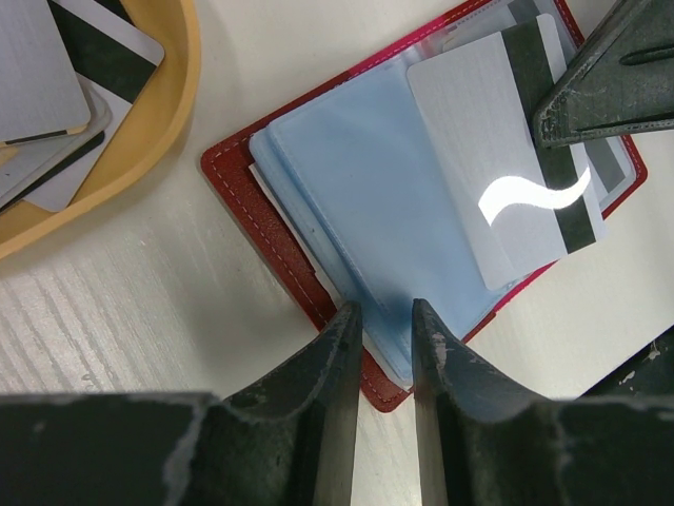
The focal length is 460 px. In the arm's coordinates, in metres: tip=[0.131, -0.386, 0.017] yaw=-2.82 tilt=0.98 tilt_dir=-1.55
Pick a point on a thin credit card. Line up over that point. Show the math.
Thin credit card: at (524, 199)
Where the gripper would land: (383, 310)
Gap right in the image ≈ 0.053 m
Gap up in the image ≈ 0.039 m
Image right, in the arm's axes = (cos(yaw), sin(yaw)) = (cos(-2.82), sin(-2.82)) = (-0.949, -0.316)
Image up, in the arm's axes = (-sin(yaw), cos(yaw)) = (0.316, -0.949)
Move = gap right × image right + gap up × image up = 0.053 × (-0.949, -0.316) + 0.039 × (0.316, -0.949) = (-0.038, -0.054) m
New position = tip + move = (0.131, -0.386) + (-0.038, -0.054) = (0.093, -0.440) m
Length of the move = √((-0.038)² + (-0.054)²) = 0.066 m
Lined up before the move (within 0.02 m)? 0.066 ≥ 0.02, so no
